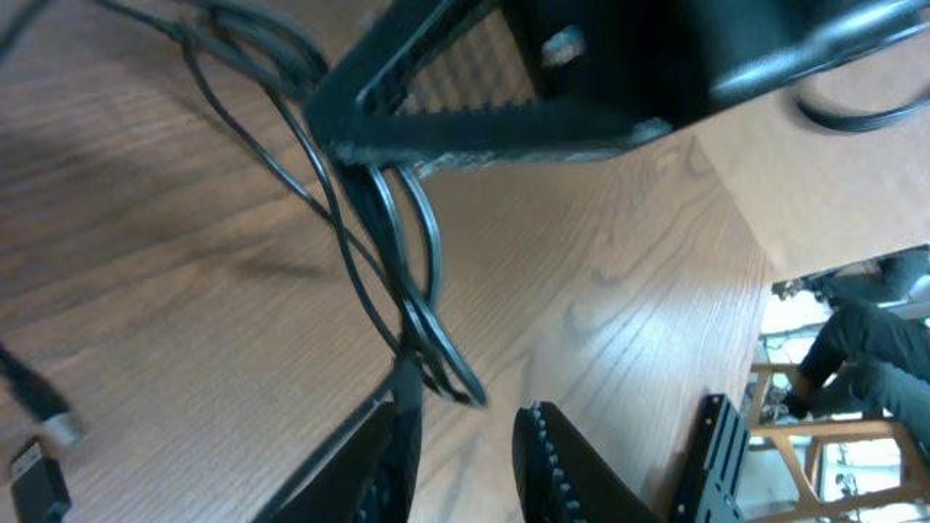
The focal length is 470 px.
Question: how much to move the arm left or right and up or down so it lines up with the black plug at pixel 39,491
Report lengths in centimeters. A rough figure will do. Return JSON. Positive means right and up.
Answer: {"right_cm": -17, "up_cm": -9}

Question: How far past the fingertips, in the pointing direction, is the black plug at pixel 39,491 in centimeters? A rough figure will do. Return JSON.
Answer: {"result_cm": 6}

